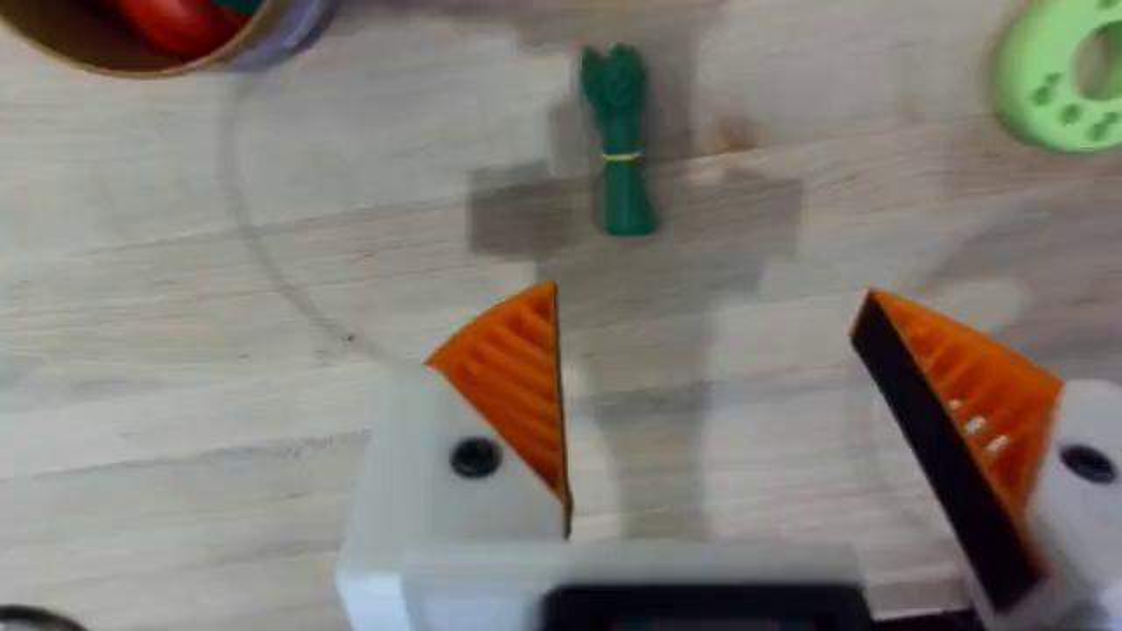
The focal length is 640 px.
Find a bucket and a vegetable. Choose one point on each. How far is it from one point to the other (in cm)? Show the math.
Bucket: pixel (167, 27), depth ≈ 29.9 cm
Vegetable: pixel (616, 142), depth ≈ 33.9 cm
Difference across the image ≈ 21.8 cm
Depth difference = 33.9 - 29.9 = 4.0 cm
Total distance = sqrt(difference across the image^2 + depth difference^2) = sqrt(21.8^2 + 4.0^2) = 22.2 cm
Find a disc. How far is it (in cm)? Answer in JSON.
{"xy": [1061, 74], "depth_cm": 33.2}
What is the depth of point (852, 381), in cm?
39.1
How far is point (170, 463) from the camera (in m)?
0.399
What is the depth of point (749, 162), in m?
0.357
